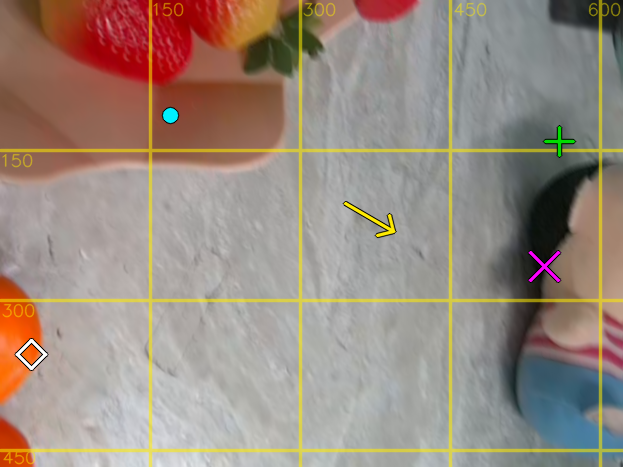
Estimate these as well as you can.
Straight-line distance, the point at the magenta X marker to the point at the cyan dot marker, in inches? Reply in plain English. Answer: That's roughly 11.9 inches.
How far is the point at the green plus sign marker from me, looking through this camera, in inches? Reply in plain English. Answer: It's 19.7 inches away.
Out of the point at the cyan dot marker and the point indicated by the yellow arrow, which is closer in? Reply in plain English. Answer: The point at the cyan dot marker, by the look of it.
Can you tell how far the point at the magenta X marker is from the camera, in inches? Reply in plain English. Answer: Approximately 17.7 inches.
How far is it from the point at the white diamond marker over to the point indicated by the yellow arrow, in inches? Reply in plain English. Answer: I get 8.7 inches.
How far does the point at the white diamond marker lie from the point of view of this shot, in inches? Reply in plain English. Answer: I'd say 8.1 inches.
